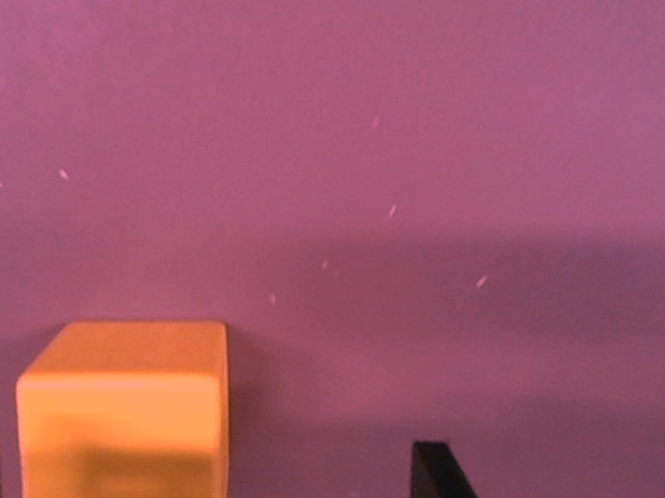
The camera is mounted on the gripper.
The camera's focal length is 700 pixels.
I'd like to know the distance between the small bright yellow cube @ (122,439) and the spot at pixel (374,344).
8.4 centimetres.
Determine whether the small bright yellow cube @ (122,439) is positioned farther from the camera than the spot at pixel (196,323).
No.
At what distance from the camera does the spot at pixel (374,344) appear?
22.3 centimetres.
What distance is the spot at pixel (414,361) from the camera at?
22.6 centimetres.
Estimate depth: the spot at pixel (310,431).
22.7 centimetres.
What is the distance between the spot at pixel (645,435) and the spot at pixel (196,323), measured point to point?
14.7 centimetres.
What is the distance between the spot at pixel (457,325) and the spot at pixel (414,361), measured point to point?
1.8 centimetres.
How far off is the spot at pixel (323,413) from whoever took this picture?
22.6 centimetres.
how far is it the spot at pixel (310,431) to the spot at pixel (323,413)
0.7 centimetres.
